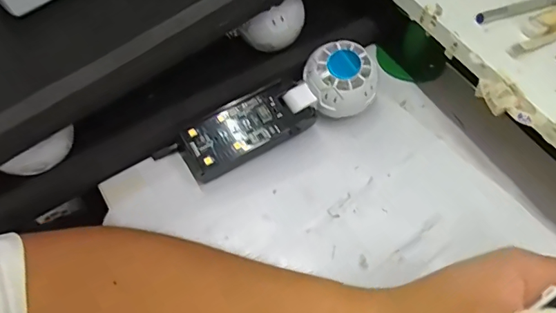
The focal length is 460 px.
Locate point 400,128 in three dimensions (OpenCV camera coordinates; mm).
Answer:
(109, -25, 407)

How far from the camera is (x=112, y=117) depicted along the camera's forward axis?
14.27 inches

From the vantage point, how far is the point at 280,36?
419 mm

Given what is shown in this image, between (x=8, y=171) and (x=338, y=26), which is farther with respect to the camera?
(x=338, y=26)

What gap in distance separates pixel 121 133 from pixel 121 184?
0.041 meters

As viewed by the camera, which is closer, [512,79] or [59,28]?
[512,79]

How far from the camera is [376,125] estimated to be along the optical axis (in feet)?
1.345

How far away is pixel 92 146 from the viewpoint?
0.375 meters

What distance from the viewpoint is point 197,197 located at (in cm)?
37.9

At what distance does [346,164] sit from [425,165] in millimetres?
68

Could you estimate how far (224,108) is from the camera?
0.384 meters

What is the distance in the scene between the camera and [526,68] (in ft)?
1.085

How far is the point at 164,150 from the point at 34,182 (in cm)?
9.7

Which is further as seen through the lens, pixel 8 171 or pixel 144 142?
pixel 144 142

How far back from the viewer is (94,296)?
271 mm

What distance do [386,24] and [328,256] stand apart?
0.243m

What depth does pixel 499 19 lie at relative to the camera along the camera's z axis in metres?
0.358

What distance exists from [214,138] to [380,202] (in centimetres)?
14.1

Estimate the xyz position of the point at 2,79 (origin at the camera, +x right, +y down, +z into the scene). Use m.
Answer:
(-0.281, -0.079, 0.494)

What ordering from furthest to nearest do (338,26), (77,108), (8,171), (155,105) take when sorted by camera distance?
(338,26) → (155,105) → (8,171) → (77,108)

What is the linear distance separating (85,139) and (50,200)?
0.054m

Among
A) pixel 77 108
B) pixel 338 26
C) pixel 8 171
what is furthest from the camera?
pixel 338 26

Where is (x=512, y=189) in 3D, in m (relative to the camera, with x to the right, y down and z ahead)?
(0.197, 0.028, 0.377)
